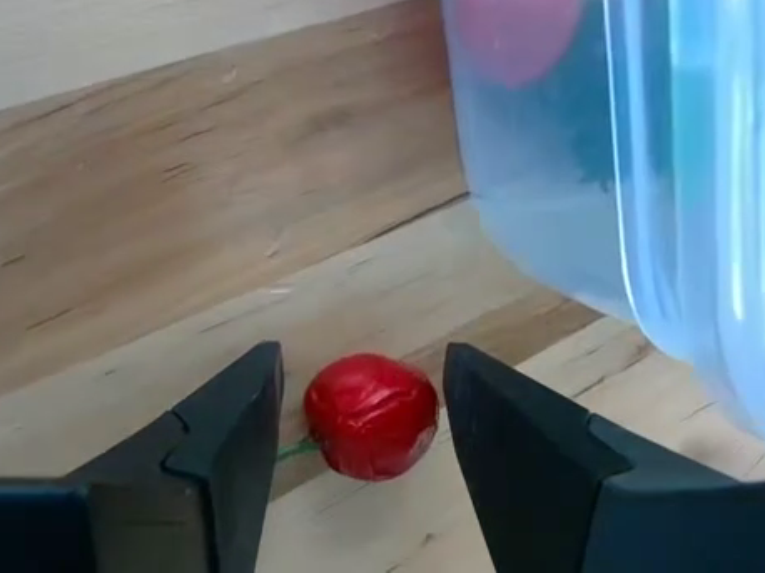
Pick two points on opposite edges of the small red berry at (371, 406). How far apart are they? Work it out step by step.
Physical size ≈ 2.5 cm
Edge pixels: (371, 353), (371, 480)
Apparent size = 480 − 353 = 127 px
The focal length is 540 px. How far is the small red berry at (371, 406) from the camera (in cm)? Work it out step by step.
Distance = focal length × physical size / apparent size = 540 × 2.5 / 127 = 10.6 cm
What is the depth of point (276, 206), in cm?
10.7
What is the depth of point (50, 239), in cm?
9.3
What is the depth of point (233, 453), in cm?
6.9
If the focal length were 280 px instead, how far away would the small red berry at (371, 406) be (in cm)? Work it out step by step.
Distance = focal length × physical size / apparent size = 280 × 2.5 / 127 = 5.5 cm
